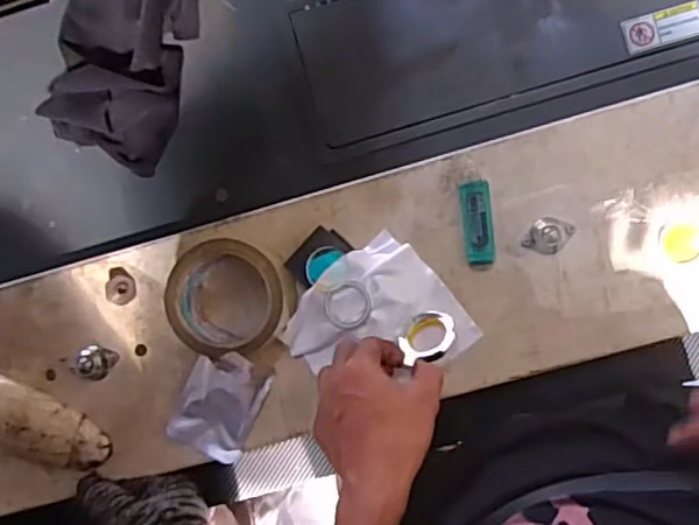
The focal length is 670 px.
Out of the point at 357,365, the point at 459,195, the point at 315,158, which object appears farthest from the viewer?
the point at 315,158

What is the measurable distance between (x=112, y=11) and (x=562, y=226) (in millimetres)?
460

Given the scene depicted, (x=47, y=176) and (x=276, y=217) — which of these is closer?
(x=276, y=217)

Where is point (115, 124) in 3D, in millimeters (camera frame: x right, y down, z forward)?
(-203, -121, 606)

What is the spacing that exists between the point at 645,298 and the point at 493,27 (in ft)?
0.91

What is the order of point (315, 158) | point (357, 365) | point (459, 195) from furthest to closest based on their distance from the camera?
point (315, 158), point (459, 195), point (357, 365)

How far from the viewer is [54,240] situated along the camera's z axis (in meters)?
0.67

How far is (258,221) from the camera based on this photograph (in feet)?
2.04

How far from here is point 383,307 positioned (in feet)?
1.92

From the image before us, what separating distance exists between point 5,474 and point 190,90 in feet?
1.30

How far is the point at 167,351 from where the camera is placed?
638 millimetres

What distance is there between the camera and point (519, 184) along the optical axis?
0.58 metres

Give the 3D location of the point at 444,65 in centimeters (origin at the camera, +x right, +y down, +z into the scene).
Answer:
(8.8, -18.1, 61.3)

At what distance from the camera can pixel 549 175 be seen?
57.6 cm

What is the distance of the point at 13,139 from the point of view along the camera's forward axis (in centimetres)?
69.0

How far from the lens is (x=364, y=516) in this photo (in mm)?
455

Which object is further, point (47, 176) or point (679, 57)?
point (47, 176)

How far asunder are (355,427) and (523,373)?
0.18 metres

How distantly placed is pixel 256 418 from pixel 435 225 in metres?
0.24

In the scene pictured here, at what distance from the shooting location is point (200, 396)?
0.62m

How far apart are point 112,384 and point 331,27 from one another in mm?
390

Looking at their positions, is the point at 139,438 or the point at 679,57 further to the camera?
the point at 139,438

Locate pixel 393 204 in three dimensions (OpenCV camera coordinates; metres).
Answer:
(0.040, -0.052, 0.602)
